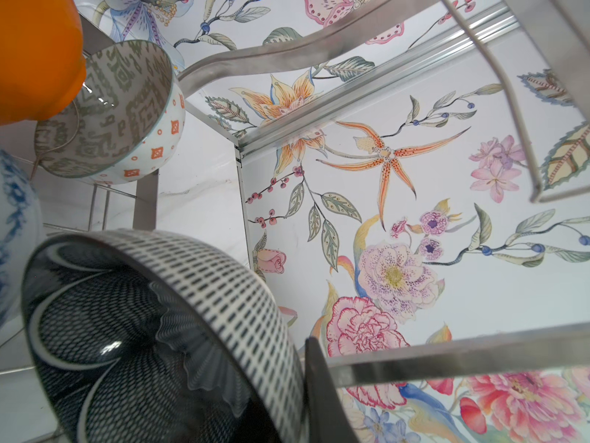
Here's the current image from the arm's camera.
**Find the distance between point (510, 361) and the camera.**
9.6 cm

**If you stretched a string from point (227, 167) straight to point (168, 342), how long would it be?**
37.1 cm

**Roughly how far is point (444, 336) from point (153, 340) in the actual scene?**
40.0 cm

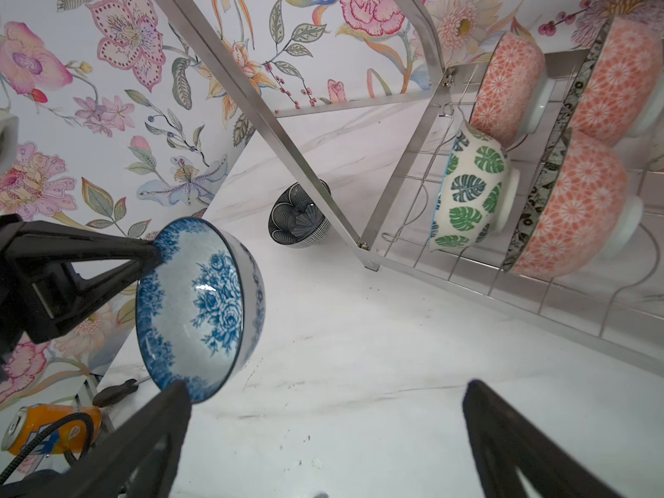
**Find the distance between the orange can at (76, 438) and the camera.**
46.2 cm

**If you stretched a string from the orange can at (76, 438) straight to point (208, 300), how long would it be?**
47.5 cm

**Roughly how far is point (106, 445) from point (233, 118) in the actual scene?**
80.4 cm

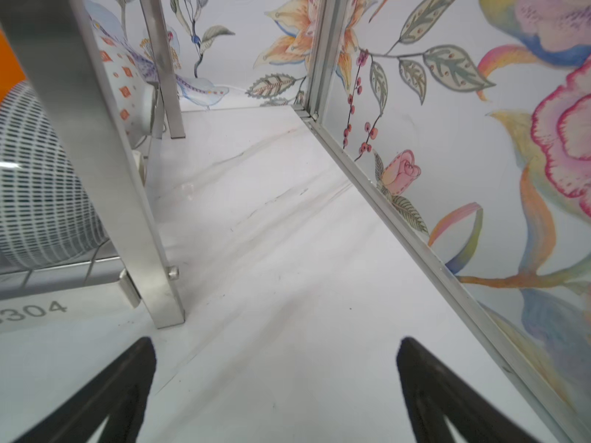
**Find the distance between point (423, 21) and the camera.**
29.8 cm

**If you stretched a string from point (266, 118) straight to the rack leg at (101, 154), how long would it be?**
37.0 cm

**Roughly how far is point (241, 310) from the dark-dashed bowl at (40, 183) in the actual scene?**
15.0 cm

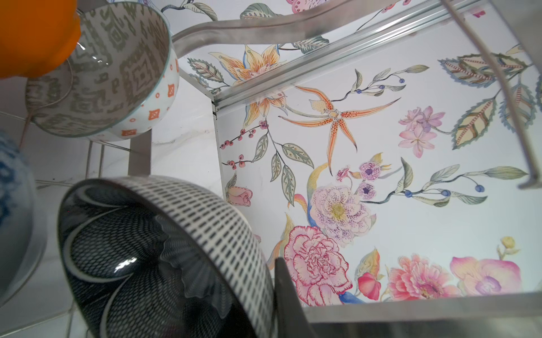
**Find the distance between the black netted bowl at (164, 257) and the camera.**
12.1 cm

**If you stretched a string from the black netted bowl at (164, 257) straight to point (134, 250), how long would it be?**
1.8 cm

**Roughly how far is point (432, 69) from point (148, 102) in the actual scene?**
51.2 cm

